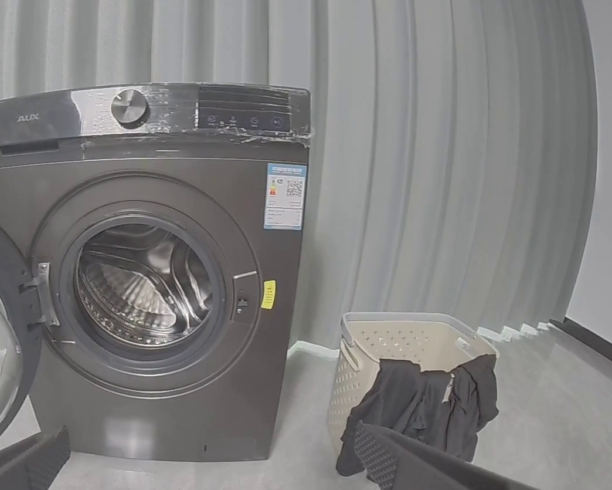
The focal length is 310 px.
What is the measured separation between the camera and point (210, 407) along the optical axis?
0.58 m

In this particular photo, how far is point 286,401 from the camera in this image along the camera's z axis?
3.090 ft

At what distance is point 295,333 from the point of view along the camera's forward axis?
4.113ft

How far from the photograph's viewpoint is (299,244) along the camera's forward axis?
55.3cm

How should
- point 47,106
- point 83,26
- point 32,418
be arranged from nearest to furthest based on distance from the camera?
point 47,106, point 32,418, point 83,26

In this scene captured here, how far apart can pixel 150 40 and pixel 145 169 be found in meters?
0.75

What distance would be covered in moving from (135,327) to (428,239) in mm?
1176

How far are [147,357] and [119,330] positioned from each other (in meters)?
0.11

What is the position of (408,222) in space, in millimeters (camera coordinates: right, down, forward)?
(435, -96, 1333)

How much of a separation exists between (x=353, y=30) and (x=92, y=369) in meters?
1.34

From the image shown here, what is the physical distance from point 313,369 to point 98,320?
0.84 metres

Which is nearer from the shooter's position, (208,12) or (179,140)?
(179,140)

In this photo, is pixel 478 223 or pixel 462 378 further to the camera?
pixel 478 223

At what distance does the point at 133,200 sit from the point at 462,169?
4.422 feet

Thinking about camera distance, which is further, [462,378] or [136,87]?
[462,378]

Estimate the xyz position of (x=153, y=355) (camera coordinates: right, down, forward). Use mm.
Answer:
(-302, 228, 543)

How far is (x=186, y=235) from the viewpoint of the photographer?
19.32 inches

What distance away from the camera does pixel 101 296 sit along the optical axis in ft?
1.79

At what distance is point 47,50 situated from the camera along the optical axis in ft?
2.32

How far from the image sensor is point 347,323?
847 millimetres

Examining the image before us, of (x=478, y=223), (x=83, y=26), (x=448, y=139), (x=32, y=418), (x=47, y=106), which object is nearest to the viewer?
(x=47, y=106)

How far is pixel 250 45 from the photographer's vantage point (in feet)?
2.97

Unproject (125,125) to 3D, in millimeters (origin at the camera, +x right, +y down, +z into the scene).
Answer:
(-269, -197, 408)
